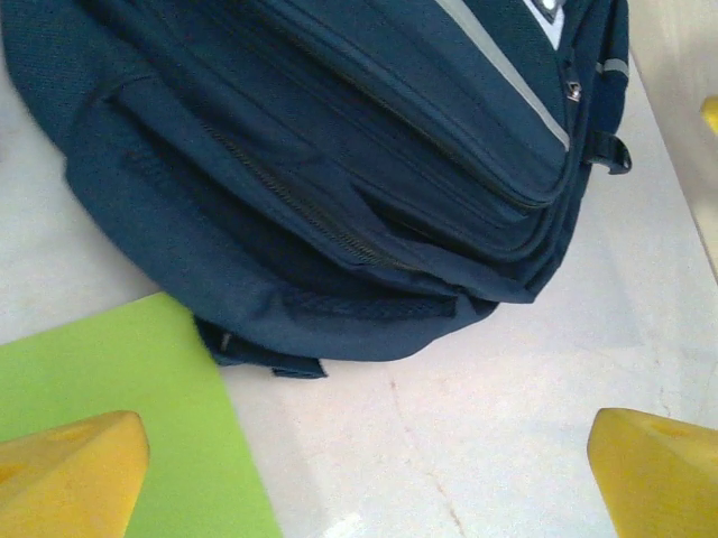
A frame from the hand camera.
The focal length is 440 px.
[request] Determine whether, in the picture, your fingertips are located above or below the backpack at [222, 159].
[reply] below
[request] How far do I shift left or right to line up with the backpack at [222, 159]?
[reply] left 48 mm
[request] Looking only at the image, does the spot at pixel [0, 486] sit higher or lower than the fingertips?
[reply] lower
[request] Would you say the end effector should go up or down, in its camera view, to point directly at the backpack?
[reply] up
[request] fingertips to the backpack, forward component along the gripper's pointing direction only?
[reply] 77 mm
